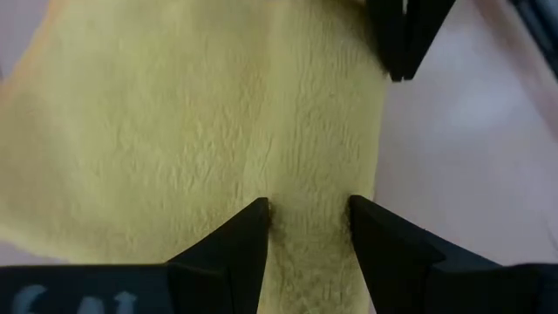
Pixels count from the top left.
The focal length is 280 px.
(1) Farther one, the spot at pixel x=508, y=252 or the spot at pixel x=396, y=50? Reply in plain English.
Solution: The spot at pixel x=508, y=252 is further away.
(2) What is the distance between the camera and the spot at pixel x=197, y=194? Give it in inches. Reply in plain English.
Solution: The depth is 5.0 inches.
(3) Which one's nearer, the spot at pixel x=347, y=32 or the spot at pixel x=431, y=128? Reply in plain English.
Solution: The spot at pixel x=347, y=32 is the nearer one.
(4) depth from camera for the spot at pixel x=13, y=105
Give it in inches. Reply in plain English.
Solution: About 5.0 inches.
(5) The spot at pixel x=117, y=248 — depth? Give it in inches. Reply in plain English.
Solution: Roughly 4.8 inches from the viewpoint.
